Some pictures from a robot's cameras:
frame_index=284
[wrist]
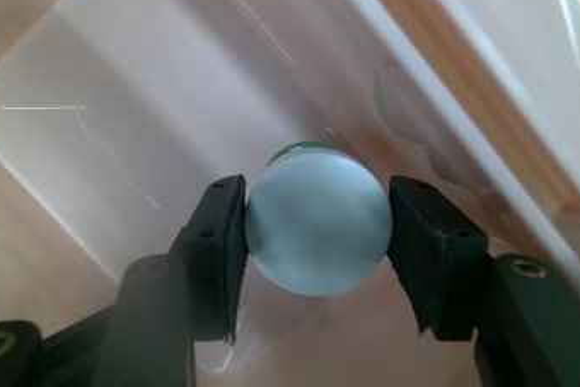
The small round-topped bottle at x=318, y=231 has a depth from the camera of 3.5 inches.
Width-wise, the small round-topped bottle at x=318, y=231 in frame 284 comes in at 1.4 inches.
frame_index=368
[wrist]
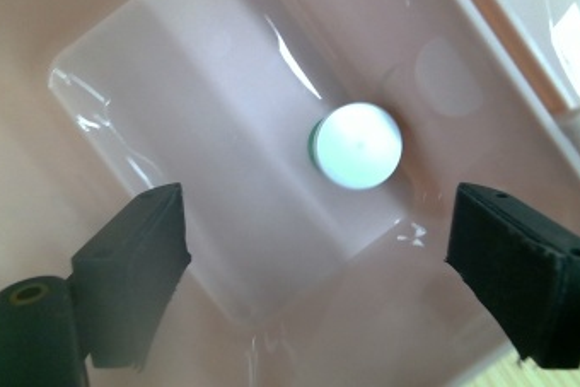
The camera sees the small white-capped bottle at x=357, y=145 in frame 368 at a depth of 6.7 inches.
